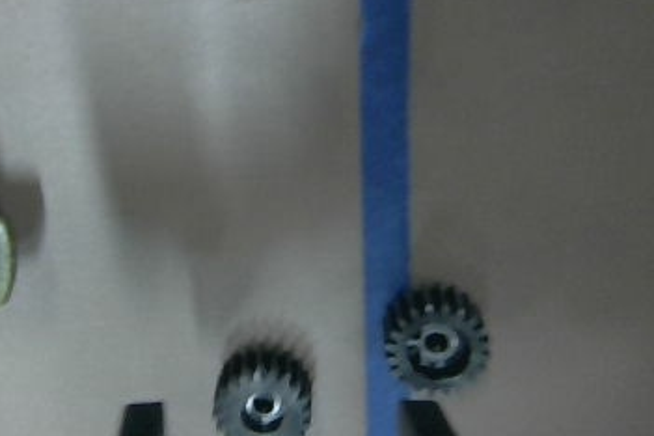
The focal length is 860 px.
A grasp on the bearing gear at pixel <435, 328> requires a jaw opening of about 2.1 centimetres.
